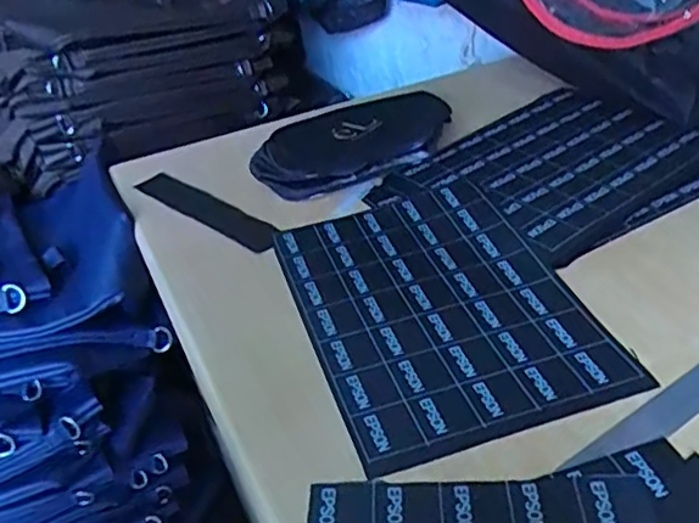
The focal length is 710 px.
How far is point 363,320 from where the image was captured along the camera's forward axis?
0.558 metres

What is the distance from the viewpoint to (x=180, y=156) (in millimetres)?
840

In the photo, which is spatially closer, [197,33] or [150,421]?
[150,421]

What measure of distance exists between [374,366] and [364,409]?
1.58 inches

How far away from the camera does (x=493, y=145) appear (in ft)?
2.511

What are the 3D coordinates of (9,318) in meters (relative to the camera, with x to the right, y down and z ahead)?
(-0.327, 0.054, 0.678)

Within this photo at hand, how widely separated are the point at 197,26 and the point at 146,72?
10.1 cm

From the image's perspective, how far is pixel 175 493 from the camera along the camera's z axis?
0.842m

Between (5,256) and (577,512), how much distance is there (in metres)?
0.654

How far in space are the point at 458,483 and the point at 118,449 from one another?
468 mm

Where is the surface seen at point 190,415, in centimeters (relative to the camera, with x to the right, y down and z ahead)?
(-19.3, 18.7, 85.8)

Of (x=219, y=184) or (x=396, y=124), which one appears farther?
(x=219, y=184)

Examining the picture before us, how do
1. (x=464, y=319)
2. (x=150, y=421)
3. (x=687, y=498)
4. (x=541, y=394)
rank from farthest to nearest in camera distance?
(x=150, y=421) → (x=464, y=319) → (x=541, y=394) → (x=687, y=498)

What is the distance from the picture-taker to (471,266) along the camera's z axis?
0.605m

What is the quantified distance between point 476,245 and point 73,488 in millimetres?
479

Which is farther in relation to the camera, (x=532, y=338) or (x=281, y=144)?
(x=281, y=144)

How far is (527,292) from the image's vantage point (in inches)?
22.48

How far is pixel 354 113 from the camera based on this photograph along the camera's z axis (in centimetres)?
81.0

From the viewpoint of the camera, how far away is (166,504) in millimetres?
828

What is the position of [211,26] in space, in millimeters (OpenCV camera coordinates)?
(-202, -345, 1033)

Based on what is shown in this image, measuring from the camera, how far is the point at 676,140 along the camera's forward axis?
73.8cm

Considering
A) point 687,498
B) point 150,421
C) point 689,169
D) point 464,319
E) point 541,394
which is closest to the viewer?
point 687,498

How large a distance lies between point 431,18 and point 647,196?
2.148ft
